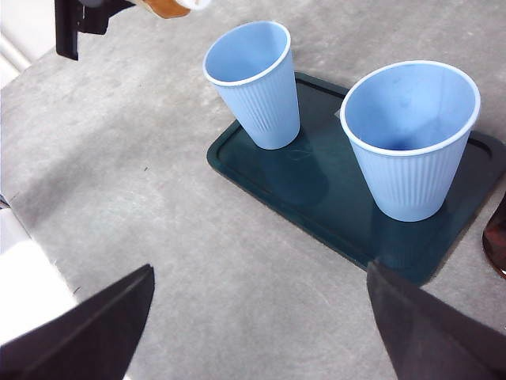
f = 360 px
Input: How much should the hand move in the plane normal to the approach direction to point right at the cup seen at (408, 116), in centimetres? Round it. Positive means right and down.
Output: (12, -2)
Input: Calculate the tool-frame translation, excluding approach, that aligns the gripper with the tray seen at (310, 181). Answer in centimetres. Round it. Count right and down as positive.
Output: (5, 5)
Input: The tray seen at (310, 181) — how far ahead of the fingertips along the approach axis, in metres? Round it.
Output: 0.23
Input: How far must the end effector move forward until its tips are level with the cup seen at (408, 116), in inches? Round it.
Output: 7
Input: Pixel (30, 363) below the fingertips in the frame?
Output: yes
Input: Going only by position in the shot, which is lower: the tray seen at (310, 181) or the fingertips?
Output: the fingertips
